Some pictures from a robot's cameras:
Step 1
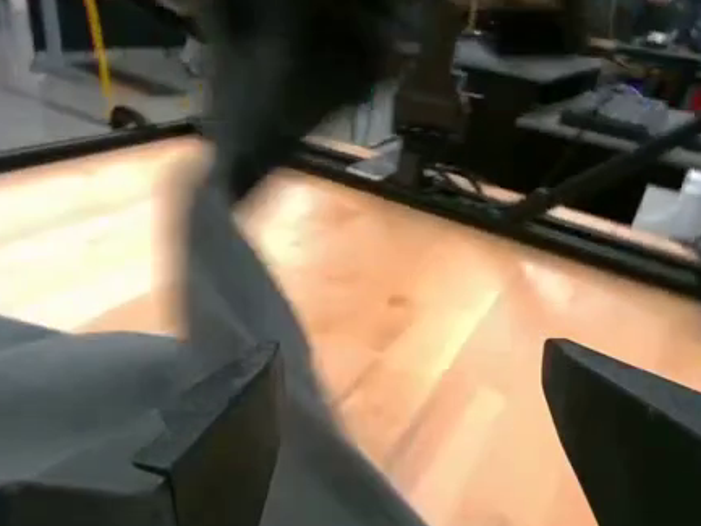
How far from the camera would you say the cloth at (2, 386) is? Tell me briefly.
Maybe 305 mm.
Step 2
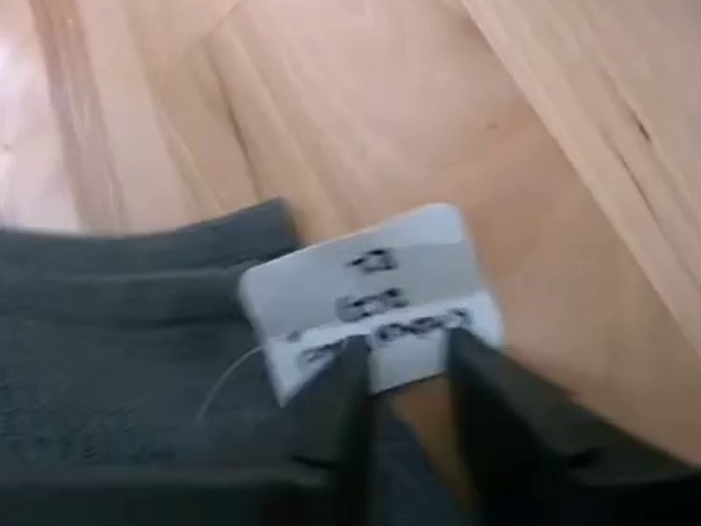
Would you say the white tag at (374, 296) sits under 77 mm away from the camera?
No
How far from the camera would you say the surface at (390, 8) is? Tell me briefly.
I'd say 107 mm.
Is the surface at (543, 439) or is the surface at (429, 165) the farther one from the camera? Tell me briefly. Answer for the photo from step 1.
The surface at (429, 165) is further away.
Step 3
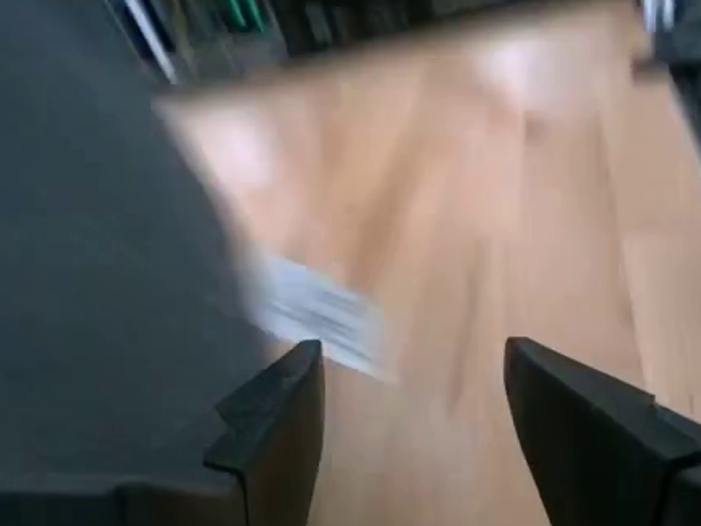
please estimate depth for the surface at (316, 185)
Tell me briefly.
379 mm.
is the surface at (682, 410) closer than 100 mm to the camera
No
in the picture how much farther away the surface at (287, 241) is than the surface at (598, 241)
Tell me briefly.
Around 86 mm deeper.
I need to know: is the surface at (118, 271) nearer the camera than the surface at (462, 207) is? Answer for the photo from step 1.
Yes
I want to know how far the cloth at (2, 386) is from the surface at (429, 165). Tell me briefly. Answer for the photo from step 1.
The distance is about 517 mm.
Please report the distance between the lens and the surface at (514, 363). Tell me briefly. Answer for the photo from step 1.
I'd estimate 404 mm.
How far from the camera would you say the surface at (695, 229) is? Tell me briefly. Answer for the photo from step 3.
Depth: 233 mm.
